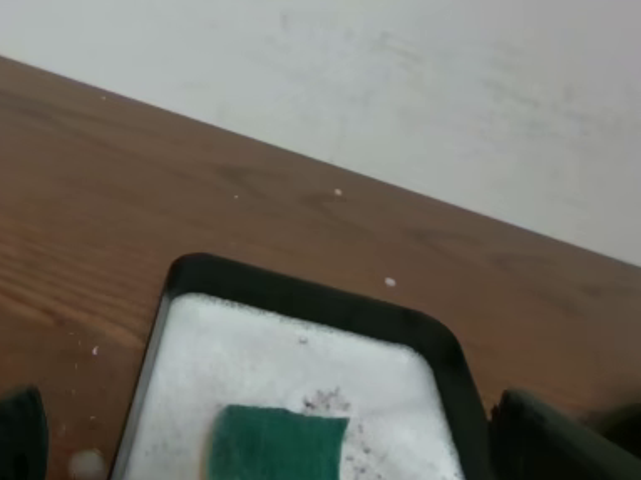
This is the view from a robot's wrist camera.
Input: How far away from the viewer does the point at (459, 231) sit?
Output: 59.3 cm
Input: How far is the point at (9, 42) from where the picture was taken?
Output: 54.4 cm
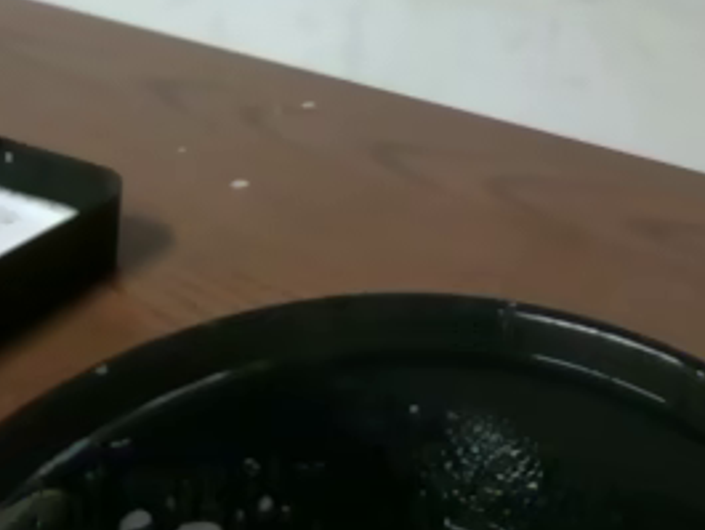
Input: How far away from the viewer does the point at (285, 150) sit?
Output: 59.2 cm
Input: How far is the point at (339, 488) from where the picture was taken?
Output: 32.5 cm
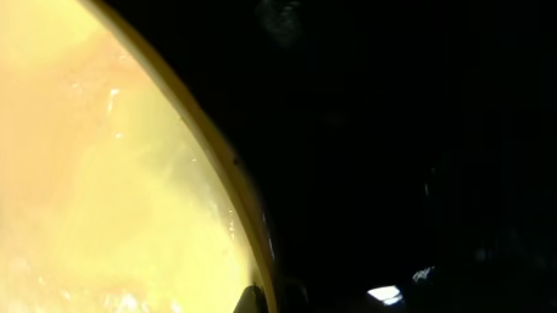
Input: How far away from the viewer does the point at (82, 252) sit?
Output: 11.6 cm
Input: How far is the point at (205, 217) from where the picture was taken?
Output: 10.0 cm
